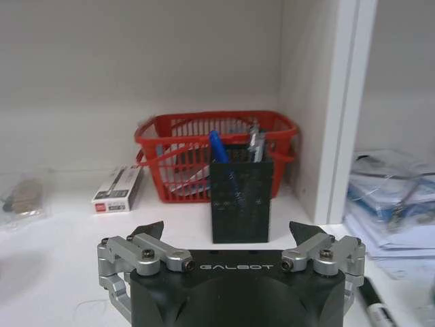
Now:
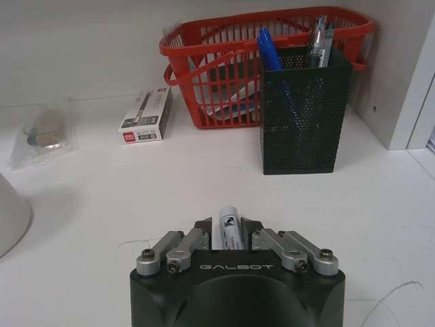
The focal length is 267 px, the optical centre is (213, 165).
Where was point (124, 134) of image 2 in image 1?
[96, 205]
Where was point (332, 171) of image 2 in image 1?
[267, 241]
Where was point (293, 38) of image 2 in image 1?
[236, 137]
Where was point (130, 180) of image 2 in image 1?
[97, 246]
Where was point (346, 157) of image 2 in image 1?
[281, 230]
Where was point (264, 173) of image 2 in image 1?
[213, 242]
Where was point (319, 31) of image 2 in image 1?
[254, 134]
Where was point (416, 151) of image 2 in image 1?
[334, 226]
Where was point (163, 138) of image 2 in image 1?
[131, 210]
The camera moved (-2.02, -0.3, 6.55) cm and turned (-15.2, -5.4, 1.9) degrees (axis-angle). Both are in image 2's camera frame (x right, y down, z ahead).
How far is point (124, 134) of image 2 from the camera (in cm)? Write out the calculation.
In image 1: (96, 205)
Lens distortion: small
Corrected for the turn = (96, 205) rotated by (15.2, 5.4, -1.9) degrees = (126, 137)
Parallax in y = 137 - 134 = 3 px, too small to triangulate
Depth by eye ≈ 36.1 cm
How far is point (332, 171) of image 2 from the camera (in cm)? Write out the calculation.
In image 1: (267, 241)
Lens distortion: small
Corrected for the turn = (267, 241) rotated by (15.2, 5.4, -1.9) degrees = (293, 167)
Parallax in x = 293 - 332 = -39 px
Pixels from centre = 293 - 213 = 80 px
Depth = (focal length * move right - pixels from centre * move ahead) / parallax = (267 * (-2.02) - 80 * 6.55) / (-39) = (-539.34 - 524) / (-39) = -1063.34 / (-39) = 27.3 cm
